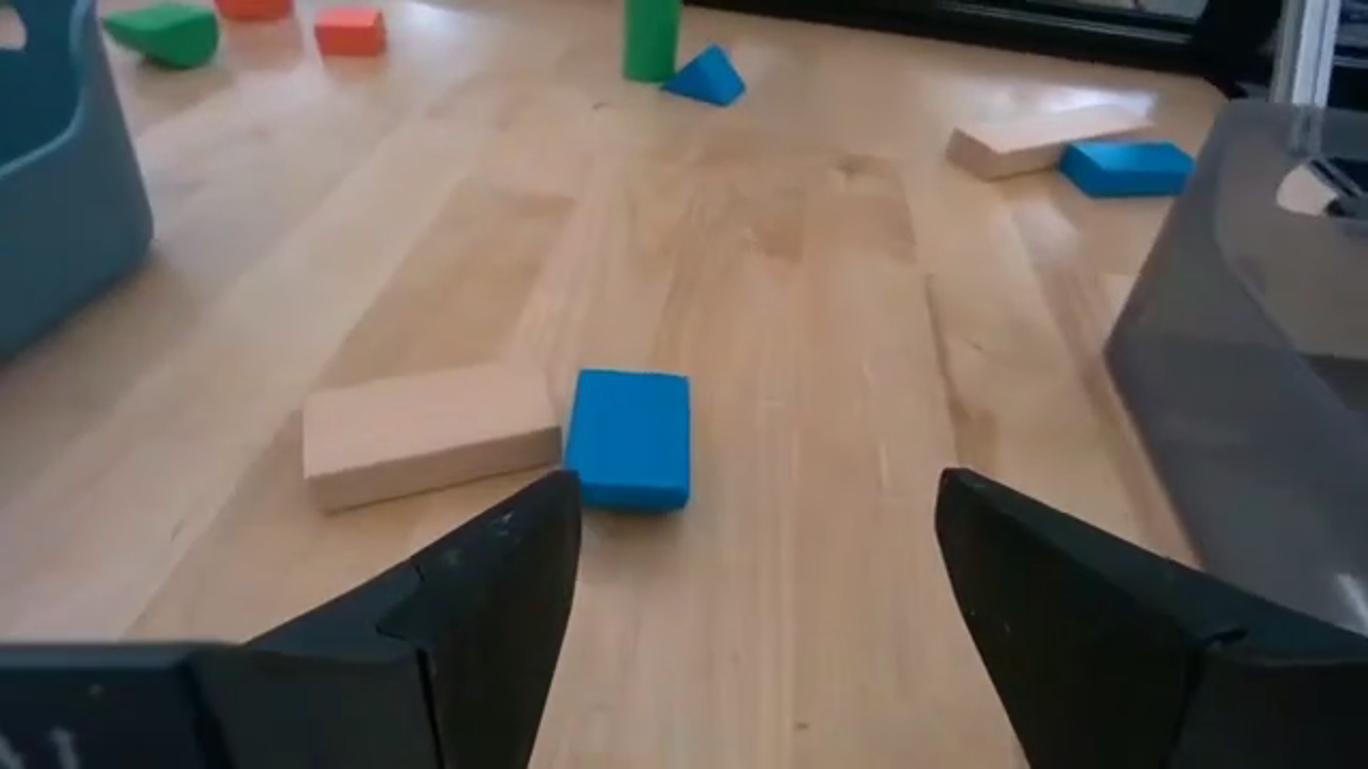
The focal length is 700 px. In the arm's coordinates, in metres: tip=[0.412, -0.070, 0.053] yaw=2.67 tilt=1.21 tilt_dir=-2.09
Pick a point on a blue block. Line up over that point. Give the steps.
Blue block: pixel (631, 436)
Where the gripper would land: (708, 682)
Error right in the picture ≈ -0.021 m
Error up in the picture ≈ 0.048 m
Picture right, in the arm's axes = (cos(yaw), sin(yaw)) = (cos(2.67), sin(2.67)) = (-0.891, 0.454)
Picture up, in the arm's axes = (-sin(yaw), cos(yaw)) = (-0.454, -0.891)
Move = error right × picture right + error up × picture up = -0.021 × (-0.891, 0.454) + 0.048 × (-0.454, -0.891) = (-0.003, -0.052) m
Target = tip + move = (0.412, -0.070) + (-0.003, -0.052) = (0.409, -0.122) m
Distance to move = √((-0.003)² + (-0.052)²) = 0.052 m
Lined up to begin with (within 0.02 m)? 0.052 ≥ 0.02, so no
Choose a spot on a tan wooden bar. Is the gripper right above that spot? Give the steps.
Tan wooden bar: pixel (430, 434)
Where the gripper would land: (708, 682)
Error right in the picture ≈ -0.070 m
Error up in the picture ≈ 0.051 m
Picture right, in the arm's axes = (cos(yaw), sin(yaw)) = (cos(2.67), sin(2.67)) = (-0.891, 0.454)
Picture up, in the arm's axes = (-sin(yaw), cos(yaw)) = (-0.454, -0.891)
Move = error right × picture right + error up × picture up = -0.070 × (-0.891, 0.454) + 0.051 × (-0.454, -0.891) = (0.039, -0.077) m
Target = tip + move = (0.412, -0.070) + (0.039, -0.077) = (0.451, -0.147) m
Distance to move = √(0.039² + (-0.077)²) = 0.086 m
Lined up (within 0.02 m)? 0.086 ≥ 0.02, so no
